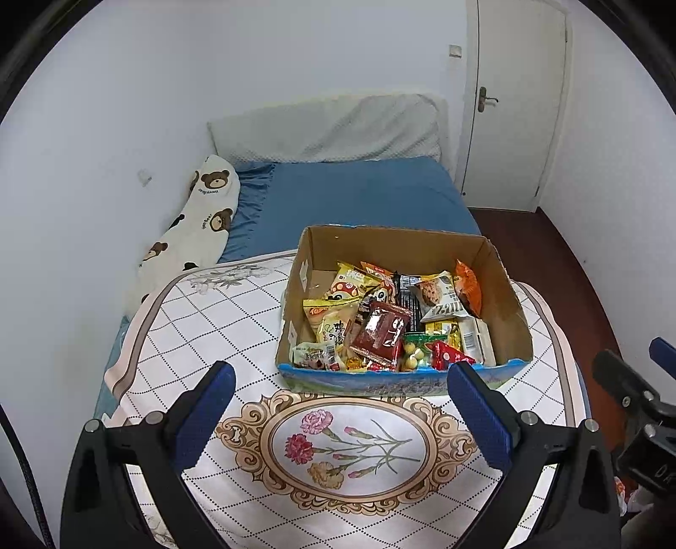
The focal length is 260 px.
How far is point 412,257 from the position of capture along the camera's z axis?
46.4 centimetres

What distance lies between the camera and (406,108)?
4.499 feet

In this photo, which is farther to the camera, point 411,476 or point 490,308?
point 490,308

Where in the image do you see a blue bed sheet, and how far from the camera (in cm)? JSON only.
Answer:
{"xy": [359, 194], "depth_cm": 134.6}

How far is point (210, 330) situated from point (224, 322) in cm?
3.1

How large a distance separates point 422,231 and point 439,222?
852 mm

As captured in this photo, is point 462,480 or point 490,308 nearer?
point 462,480

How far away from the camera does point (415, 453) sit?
29.2 cm

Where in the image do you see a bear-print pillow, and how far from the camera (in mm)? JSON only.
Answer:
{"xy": [199, 228], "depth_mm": 1112}

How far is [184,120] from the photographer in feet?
3.593

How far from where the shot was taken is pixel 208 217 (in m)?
1.162

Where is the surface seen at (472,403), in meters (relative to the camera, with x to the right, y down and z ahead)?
(0.052, 0.048, 0.080)

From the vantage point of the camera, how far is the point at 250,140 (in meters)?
1.441

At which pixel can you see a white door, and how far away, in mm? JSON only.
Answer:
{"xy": [515, 101], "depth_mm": 1205}

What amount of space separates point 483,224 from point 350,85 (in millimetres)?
1408

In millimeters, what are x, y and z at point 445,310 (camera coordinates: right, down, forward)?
(166, 48, 362)

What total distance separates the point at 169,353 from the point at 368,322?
34.5 centimetres

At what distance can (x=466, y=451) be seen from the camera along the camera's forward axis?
11.06 inches

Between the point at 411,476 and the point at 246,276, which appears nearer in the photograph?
the point at 411,476

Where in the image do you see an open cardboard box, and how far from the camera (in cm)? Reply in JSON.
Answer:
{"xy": [500, 272], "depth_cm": 37.1}

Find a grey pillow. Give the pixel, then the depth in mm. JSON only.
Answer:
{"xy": [329, 131], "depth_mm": 1459}

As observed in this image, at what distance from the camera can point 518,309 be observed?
316 millimetres

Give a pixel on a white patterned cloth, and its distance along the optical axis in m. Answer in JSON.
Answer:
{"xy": [219, 313], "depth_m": 0.426}
